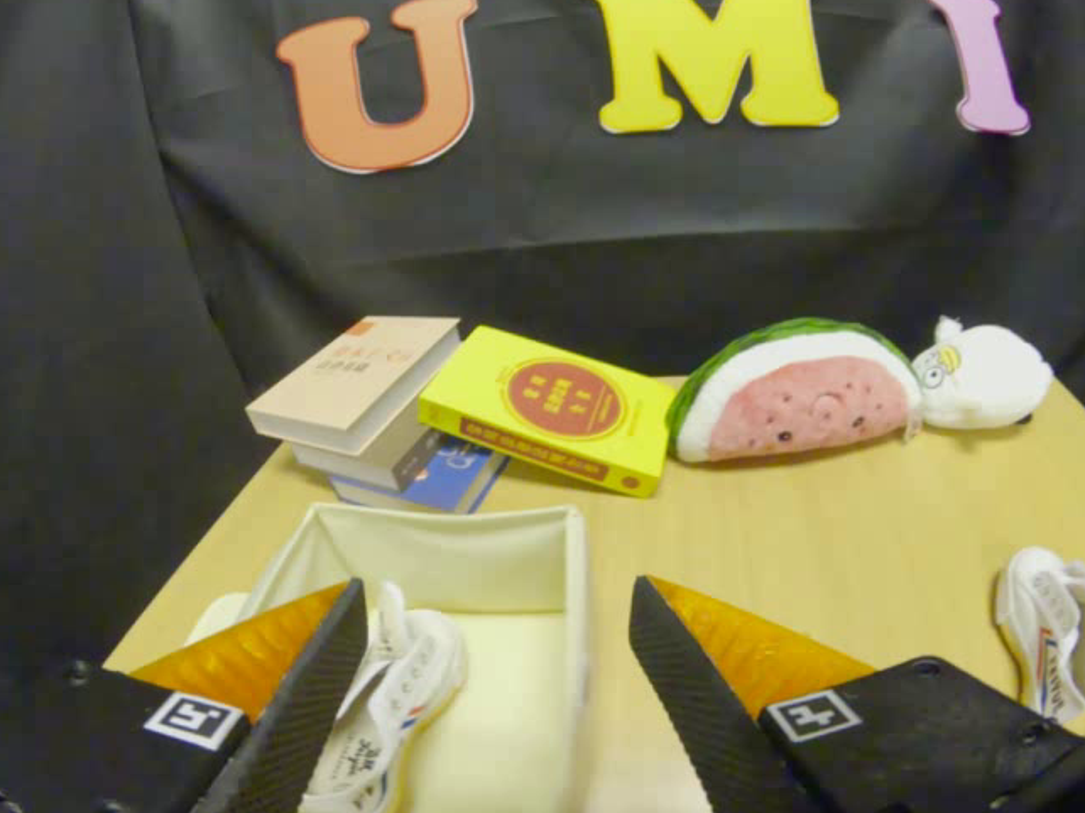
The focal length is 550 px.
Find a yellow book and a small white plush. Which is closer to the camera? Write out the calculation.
Yellow book: pixel (551, 406), depth ≈ 57.8 cm
Small white plush: pixel (957, 369), depth ≈ 48.1 cm
Compare the depths: 48.1 < 57.8
Closer to the camera: small white plush
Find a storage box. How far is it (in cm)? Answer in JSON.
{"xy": [484, 567], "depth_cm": 36.2}
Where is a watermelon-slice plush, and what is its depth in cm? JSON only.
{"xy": [806, 386], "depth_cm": 50.0}
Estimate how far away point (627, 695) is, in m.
0.324
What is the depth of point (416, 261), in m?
0.836
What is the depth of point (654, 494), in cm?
53.8
